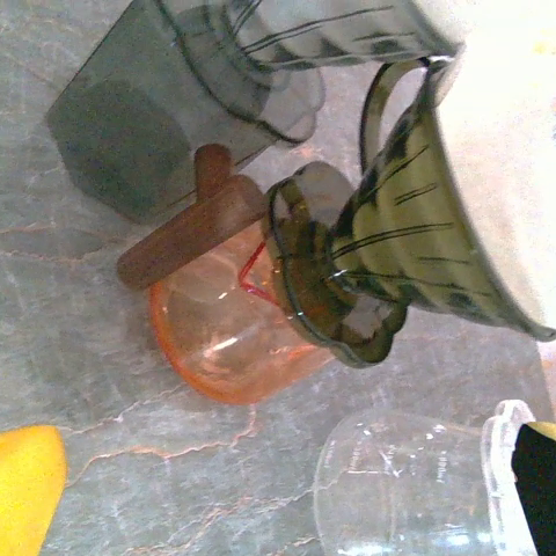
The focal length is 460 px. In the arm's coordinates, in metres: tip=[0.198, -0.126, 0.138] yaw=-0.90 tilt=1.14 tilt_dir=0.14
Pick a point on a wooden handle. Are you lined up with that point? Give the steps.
Wooden handle: pixel (232, 207)
Spot straight below the gripper: (39, 470)
Gap right in the picture: about 0.019 m
Gap up in the picture: about 0.091 m
Picture right, in the arm's axes = (cos(yaw), sin(yaw)) = (cos(-0.90), sin(-0.90)) = (0.622, -0.783)
Picture up, in the arm's axes = (-sin(yaw), cos(yaw)) = (0.783, 0.622)
Move = gap right * picture right + gap up * picture up = 0.019 * (0.622, -0.783) + 0.091 * (0.783, 0.622) = (0.083, 0.042) m
Goal = tip + move = (0.198, -0.126) + (0.083, 0.042) = (0.281, -0.084) m
Distance to move = sqrt(0.083^2 + 0.042^2) = 0.093 m
Lined up (within 0.02 m)? 0.093 >= 0.02, so no
